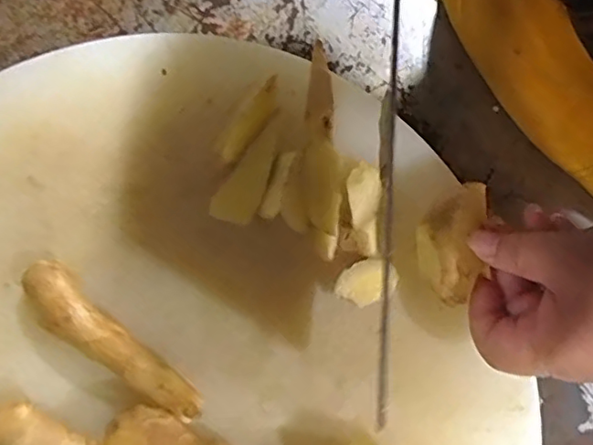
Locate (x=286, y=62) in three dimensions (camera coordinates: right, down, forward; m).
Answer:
(-0.006, -0.099, 0.345)

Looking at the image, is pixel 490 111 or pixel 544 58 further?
pixel 490 111

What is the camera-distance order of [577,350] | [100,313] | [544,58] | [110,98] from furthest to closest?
[110,98] → [100,313] → [544,58] → [577,350]

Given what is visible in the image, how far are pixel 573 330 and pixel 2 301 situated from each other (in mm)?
293

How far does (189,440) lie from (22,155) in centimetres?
19.1

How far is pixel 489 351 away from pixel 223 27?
285 millimetres

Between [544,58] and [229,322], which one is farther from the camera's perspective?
[229,322]

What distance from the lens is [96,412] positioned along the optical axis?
0.32m

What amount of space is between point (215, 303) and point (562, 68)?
221 millimetres

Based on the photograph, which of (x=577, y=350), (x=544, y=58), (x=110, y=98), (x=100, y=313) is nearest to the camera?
(x=577, y=350)

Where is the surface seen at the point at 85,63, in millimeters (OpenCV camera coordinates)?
(-133, -103, 369)

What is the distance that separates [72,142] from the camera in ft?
1.17

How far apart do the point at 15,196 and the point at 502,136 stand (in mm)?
303

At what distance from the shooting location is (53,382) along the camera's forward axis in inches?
13.04

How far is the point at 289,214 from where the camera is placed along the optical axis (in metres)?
0.31

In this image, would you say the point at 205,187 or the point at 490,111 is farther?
the point at 490,111

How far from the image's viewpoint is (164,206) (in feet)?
1.10

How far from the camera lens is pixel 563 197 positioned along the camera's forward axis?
0.35m

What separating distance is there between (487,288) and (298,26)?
23.1 centimetres

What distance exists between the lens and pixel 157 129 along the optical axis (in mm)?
348

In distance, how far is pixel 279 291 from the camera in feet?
1.05

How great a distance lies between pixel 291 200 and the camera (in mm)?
313

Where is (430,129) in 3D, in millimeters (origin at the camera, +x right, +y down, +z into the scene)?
(92, -64, 379)
